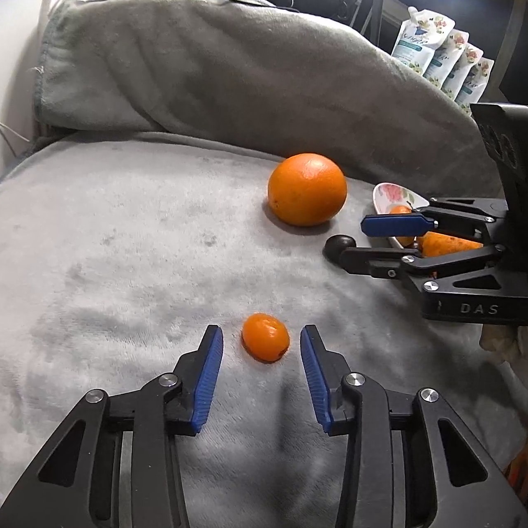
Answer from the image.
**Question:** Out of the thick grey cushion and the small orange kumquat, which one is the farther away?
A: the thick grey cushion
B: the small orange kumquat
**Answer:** A: the thick grey cushion

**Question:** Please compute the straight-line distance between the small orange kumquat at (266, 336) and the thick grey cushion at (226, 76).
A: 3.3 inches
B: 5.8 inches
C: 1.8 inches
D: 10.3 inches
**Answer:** D: 10.3 inches

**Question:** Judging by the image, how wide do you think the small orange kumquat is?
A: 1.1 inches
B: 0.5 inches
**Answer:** A: 1.1 inches

